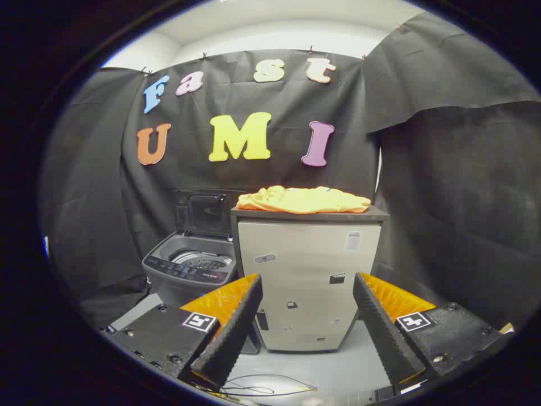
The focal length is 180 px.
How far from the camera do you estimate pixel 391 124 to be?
23.57 inches

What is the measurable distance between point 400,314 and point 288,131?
3.385 ft

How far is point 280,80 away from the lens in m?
0.872

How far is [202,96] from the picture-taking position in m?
0.925

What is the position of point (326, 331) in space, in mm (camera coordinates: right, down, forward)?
(169, 556, 487)

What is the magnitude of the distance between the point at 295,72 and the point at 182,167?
0.980 meters

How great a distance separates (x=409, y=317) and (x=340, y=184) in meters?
0.993

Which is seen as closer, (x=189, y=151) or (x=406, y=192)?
(x=406, y=192)

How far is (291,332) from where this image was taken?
501 mm

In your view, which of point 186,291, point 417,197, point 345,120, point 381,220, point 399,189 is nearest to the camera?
point 381,220

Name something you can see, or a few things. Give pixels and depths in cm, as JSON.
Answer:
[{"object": "pale cabinet", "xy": [309, 282], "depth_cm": 43.2}, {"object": "orange clothes", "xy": [302, 199], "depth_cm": 49.8}, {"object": "washing machine", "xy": [193, 268], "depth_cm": 52.1}]

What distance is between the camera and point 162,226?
1.147 metres

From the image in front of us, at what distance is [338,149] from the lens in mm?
943

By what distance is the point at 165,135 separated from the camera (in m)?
0.997

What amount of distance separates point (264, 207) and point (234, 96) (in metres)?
0.933

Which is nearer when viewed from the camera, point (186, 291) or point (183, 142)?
point (186, 291)

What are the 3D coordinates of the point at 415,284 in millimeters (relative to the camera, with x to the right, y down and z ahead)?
(607, 423, 522)

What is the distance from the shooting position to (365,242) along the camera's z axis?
0.391 metres
